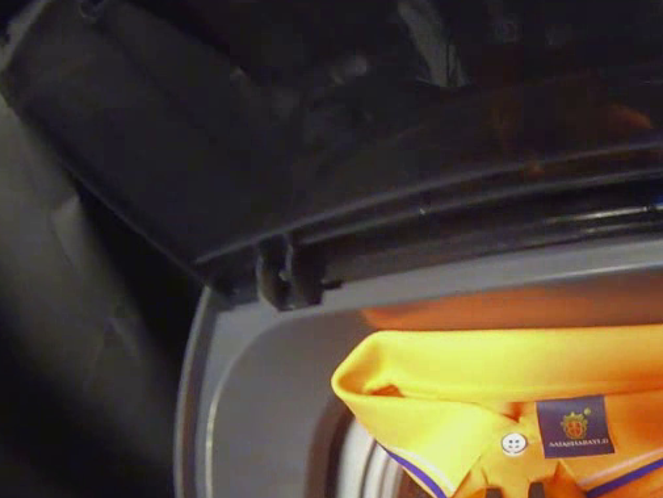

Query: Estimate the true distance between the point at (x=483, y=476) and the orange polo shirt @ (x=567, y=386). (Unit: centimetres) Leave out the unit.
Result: 4.9
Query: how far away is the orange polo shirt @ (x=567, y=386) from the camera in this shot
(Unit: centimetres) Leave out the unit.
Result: 12.4
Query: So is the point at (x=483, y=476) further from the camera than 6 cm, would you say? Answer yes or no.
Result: yes
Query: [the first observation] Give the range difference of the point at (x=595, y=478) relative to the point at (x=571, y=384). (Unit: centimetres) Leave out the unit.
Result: -2.6
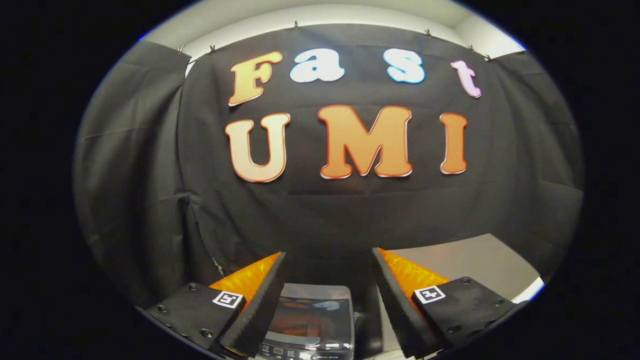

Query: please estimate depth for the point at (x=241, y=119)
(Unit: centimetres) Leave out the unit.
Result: 68.3
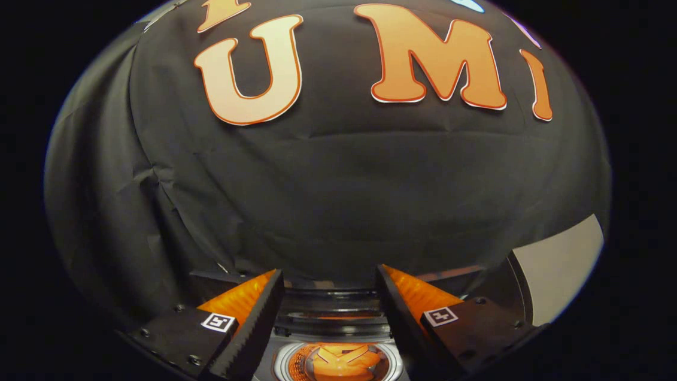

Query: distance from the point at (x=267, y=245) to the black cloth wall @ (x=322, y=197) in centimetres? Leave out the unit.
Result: 36.5
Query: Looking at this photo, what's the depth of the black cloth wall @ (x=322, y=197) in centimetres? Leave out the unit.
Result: 52.6
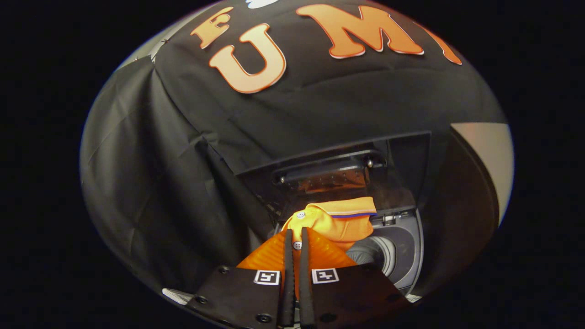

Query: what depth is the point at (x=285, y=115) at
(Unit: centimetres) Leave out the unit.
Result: 56.0
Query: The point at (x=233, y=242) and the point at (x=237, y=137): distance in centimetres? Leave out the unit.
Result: 66.8
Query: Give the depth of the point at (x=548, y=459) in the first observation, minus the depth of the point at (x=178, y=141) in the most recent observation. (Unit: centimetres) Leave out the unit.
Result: -39.9
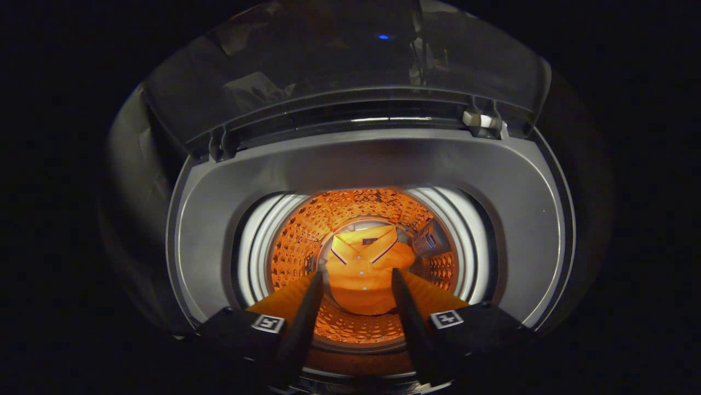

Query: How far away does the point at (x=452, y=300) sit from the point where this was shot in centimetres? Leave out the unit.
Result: 7.3
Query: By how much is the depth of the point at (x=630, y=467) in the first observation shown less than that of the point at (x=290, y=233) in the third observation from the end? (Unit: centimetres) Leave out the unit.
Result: 53.9
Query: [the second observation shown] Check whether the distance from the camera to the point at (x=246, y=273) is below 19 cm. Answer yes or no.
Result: yes
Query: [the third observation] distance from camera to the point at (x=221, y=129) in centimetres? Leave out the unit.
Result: 43.4
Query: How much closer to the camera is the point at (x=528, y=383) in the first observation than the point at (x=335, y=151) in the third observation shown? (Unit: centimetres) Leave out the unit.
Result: 31.2
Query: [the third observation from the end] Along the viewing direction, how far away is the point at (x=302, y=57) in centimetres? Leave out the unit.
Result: 31.1
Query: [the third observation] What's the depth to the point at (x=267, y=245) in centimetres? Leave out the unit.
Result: 69.3
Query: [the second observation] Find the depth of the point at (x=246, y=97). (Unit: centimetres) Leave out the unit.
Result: 66.4
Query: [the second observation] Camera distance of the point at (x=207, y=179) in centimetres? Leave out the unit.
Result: 75.4
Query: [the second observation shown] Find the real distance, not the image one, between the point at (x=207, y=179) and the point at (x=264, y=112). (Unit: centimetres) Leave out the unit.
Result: 47.7
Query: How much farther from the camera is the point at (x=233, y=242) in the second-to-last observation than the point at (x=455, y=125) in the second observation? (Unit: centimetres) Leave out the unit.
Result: 12.8
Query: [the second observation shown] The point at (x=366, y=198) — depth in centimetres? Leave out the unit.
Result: 66.8
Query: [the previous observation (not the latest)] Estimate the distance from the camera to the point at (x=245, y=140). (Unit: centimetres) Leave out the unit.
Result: 69.9
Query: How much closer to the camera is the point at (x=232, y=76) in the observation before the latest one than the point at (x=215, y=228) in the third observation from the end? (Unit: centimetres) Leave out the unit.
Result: 17.8
